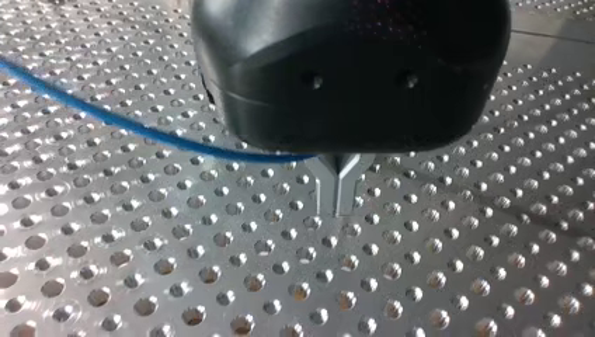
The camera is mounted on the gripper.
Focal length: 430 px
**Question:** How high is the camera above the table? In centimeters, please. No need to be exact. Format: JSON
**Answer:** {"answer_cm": 17}

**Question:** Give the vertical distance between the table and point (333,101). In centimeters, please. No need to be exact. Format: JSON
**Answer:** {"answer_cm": 12}

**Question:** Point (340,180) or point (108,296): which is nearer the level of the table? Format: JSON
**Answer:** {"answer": "point (108,296)"}

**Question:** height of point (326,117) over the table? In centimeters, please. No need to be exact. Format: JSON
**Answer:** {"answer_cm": 11}

